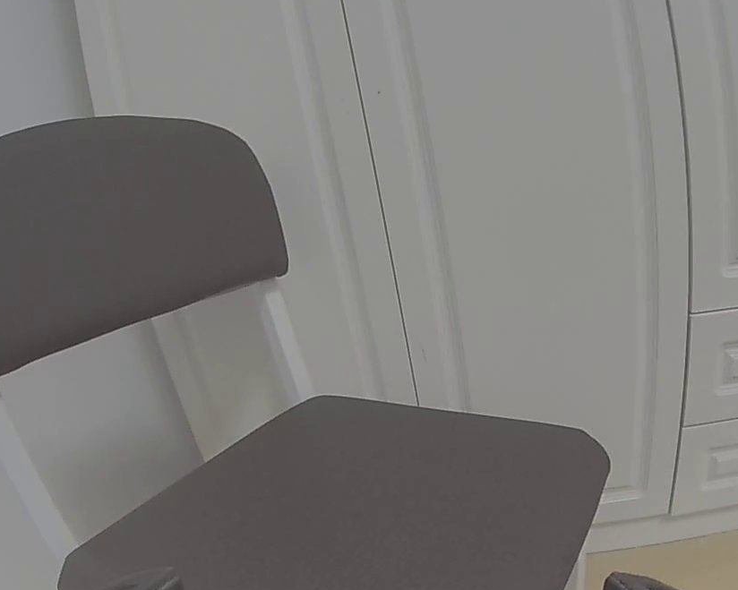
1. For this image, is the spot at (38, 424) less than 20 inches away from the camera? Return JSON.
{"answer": false}
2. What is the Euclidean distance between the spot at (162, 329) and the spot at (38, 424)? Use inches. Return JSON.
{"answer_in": 11.0}
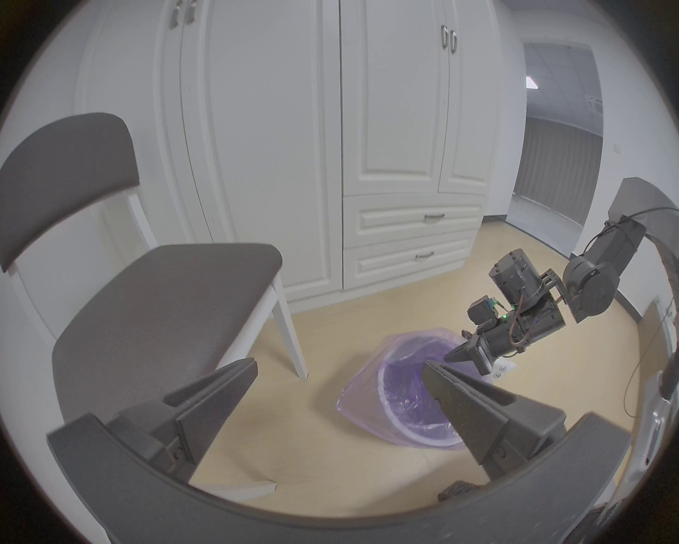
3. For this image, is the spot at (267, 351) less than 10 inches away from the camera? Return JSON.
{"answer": false}
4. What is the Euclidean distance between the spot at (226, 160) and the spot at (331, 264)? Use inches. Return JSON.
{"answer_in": 18.0}
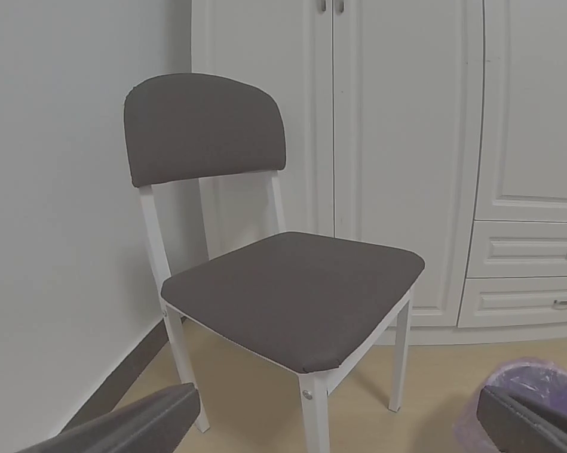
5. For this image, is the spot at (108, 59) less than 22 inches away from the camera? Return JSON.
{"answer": false}
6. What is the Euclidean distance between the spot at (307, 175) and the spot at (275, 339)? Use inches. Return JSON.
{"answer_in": 22.1}
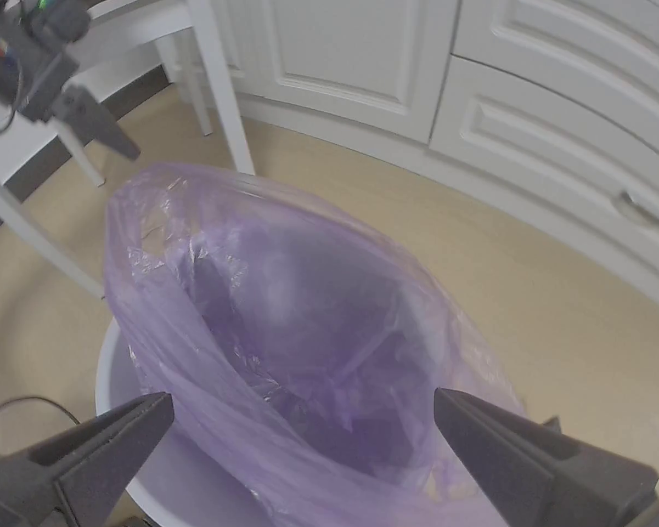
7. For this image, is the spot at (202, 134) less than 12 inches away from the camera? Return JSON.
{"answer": false}
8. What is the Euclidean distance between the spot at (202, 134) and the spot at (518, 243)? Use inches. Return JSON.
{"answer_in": 31.5}
